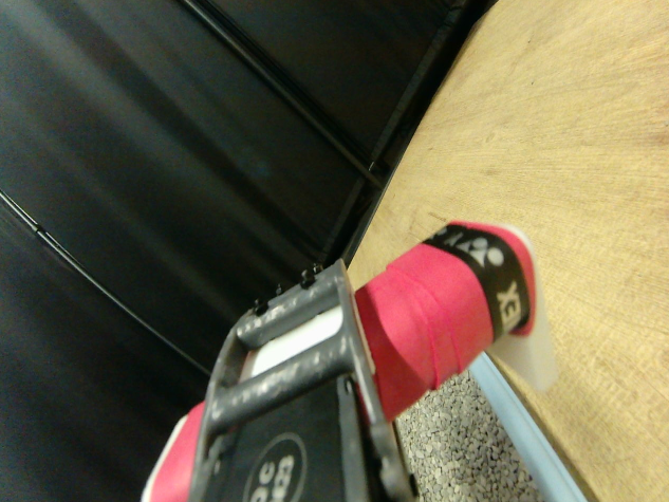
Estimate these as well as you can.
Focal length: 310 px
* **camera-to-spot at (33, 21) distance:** 21 inches.
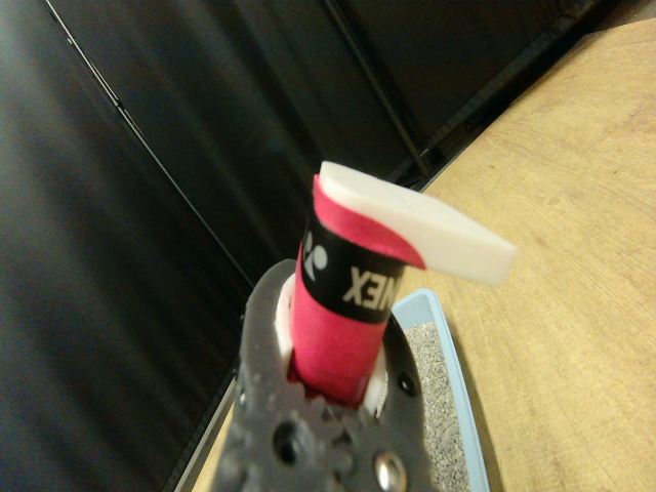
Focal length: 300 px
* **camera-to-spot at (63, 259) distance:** 24 inches.
